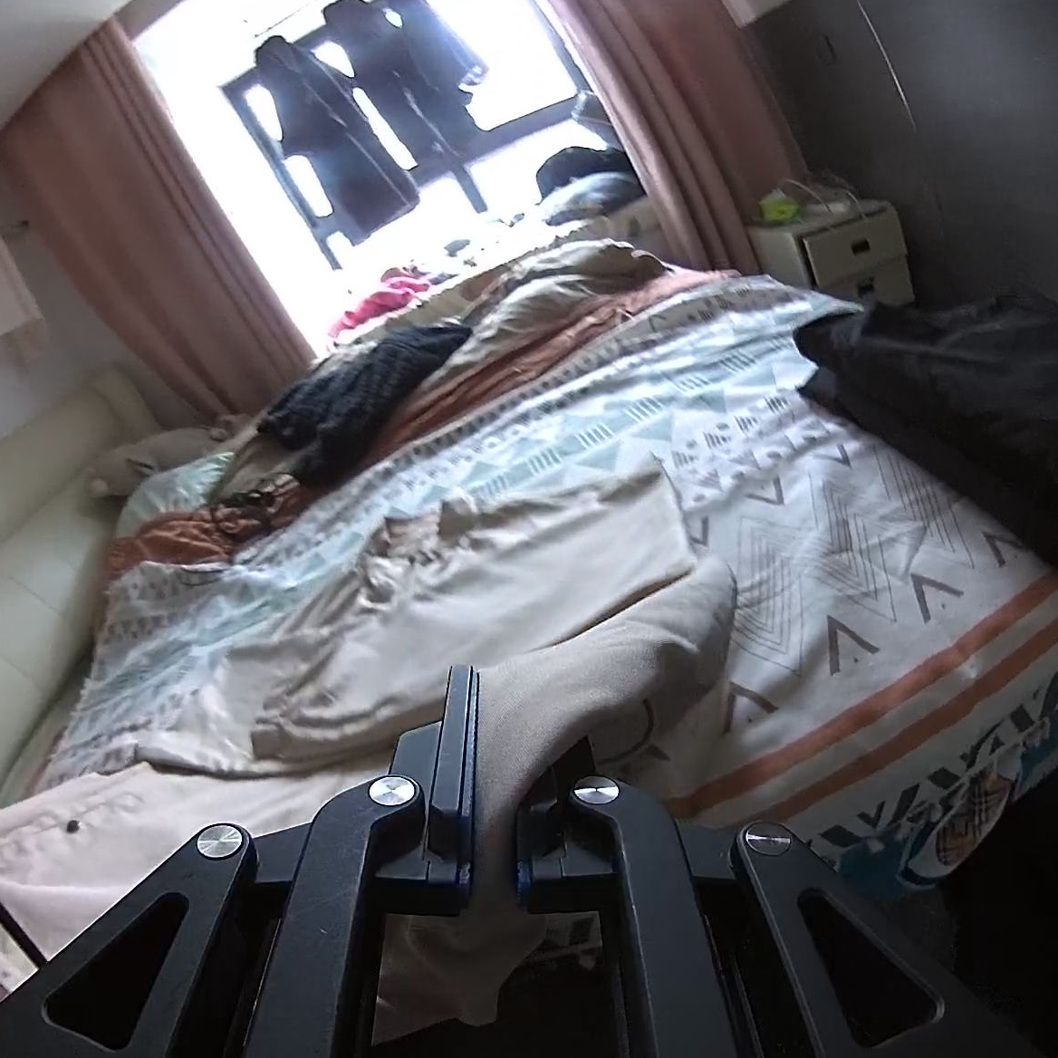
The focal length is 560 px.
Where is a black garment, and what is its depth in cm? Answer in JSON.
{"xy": [331, 412], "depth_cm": 122.3}
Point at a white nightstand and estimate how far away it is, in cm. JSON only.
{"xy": [850, 253], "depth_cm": 119.0}
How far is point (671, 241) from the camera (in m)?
1.586
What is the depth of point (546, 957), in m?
0.340
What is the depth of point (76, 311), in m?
1.632
